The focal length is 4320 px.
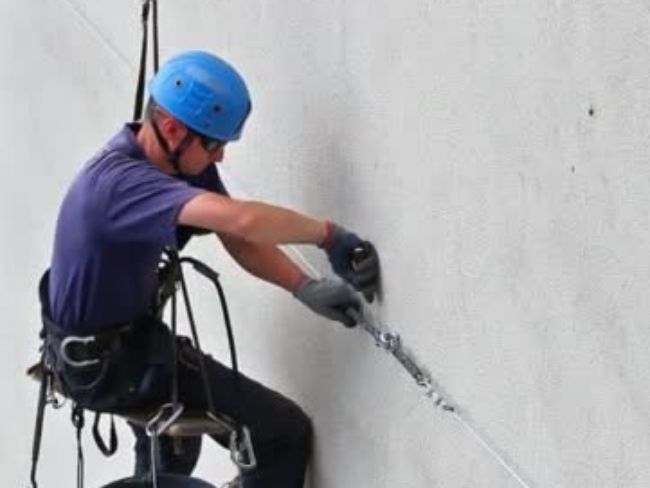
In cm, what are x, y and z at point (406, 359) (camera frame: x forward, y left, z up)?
(949, -18, -25)

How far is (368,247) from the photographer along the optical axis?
9851mm

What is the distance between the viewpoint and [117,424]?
49.5 feet

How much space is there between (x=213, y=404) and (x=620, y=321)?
3.63 metres

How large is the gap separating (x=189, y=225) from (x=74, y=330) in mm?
990

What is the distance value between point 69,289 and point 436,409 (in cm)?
197

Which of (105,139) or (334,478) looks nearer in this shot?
(334,478)

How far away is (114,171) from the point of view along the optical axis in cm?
1033

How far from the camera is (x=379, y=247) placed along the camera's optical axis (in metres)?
9.80

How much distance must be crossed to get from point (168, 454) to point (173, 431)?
1.62 meters

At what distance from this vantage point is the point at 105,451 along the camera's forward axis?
11.5 metres

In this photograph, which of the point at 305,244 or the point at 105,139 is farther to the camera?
the point at 105,139

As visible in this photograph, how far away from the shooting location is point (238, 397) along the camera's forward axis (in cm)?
1104

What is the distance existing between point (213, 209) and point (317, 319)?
1097 millimetres

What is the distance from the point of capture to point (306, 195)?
35.5 ft

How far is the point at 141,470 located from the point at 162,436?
6.7 inches

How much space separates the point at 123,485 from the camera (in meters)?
11.0

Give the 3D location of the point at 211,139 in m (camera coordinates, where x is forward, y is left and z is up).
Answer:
(10.49, 0.28, 0.25)

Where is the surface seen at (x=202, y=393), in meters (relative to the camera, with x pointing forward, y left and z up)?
(11.21, 0.32, -0.39)

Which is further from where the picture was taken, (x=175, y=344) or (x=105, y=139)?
(x=105, y=139)

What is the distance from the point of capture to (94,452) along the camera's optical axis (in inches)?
622
